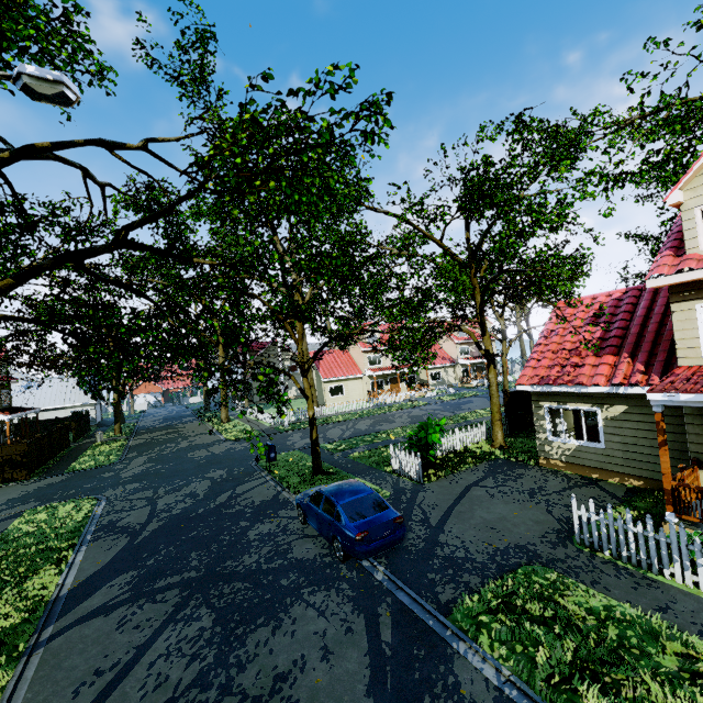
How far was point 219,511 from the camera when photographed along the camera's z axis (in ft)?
43.7

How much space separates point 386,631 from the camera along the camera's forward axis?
21.8 ft

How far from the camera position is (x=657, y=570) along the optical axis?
7238mm

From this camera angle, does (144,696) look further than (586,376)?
No

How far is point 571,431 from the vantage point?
45.5 feet

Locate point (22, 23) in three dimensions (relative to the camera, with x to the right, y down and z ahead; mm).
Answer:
(-4921, -4905, 5258)

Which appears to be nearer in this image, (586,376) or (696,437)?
(696,437)

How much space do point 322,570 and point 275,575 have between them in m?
1.19

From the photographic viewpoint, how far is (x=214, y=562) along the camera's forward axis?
9656mm

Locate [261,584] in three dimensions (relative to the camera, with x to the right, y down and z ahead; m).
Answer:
(-2.15, 5.62, 8.46)

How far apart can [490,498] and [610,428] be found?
4675mm

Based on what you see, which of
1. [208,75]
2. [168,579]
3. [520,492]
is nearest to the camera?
[168,579]

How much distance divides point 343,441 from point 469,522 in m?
13.4

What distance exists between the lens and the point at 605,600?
671 cm

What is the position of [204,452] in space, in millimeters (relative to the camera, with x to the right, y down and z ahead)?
(-10012, 6863, 24000)

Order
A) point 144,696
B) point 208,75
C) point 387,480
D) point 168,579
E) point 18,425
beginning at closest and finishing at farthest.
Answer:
point 144,696
point 168,579
point 387,480
point 208,75
point 18,425

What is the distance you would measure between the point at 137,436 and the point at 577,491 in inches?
1430

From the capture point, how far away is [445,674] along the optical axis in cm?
562

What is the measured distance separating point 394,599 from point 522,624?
248 cm

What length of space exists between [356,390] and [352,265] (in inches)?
1139

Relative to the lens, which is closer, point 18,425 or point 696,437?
point 696,437

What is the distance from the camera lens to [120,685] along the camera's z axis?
19.8ft

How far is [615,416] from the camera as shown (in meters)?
11.6
